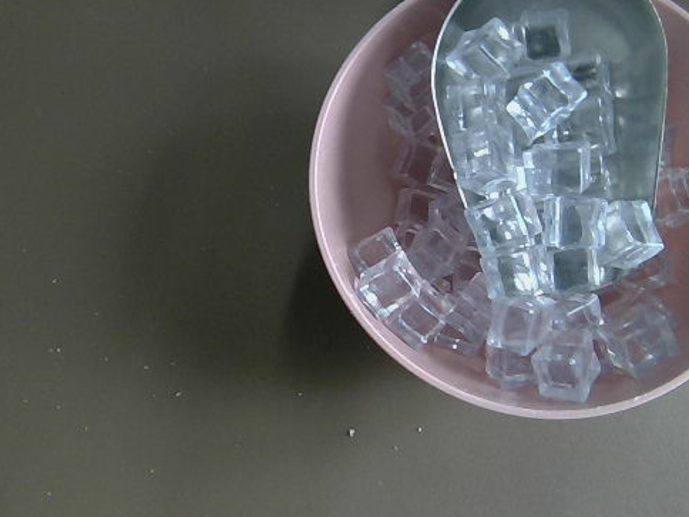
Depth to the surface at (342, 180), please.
That's 0.315 m.

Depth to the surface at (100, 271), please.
That's 0.379 m.

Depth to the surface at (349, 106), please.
That's 0.309 m.

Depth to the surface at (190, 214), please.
That's 0.384 m.

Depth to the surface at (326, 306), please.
That's 0.373 m.

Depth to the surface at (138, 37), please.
That's 0.403 m.

